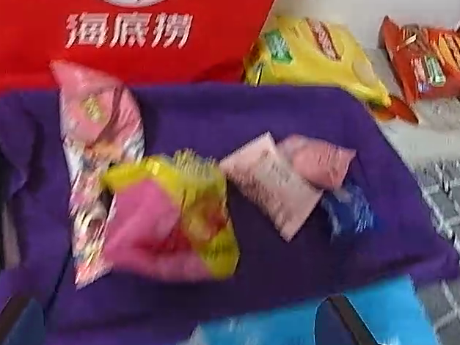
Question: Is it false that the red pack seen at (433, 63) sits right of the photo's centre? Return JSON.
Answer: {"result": "no"}

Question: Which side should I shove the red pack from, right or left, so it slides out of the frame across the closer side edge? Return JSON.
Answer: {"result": "left"}

